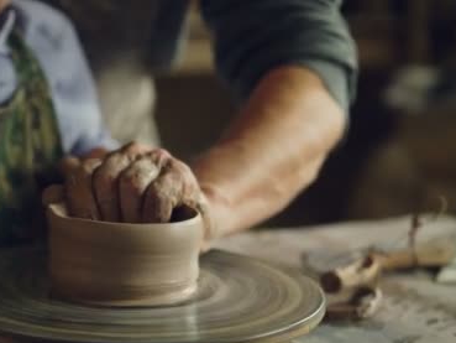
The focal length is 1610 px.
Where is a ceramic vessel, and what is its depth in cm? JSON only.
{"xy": [122, 259], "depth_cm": 123.8}
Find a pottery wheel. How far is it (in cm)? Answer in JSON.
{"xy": [122, 333], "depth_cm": 118.8}
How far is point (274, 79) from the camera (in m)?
1.57
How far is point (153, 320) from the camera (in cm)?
122.1
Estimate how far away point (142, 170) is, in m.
1.28
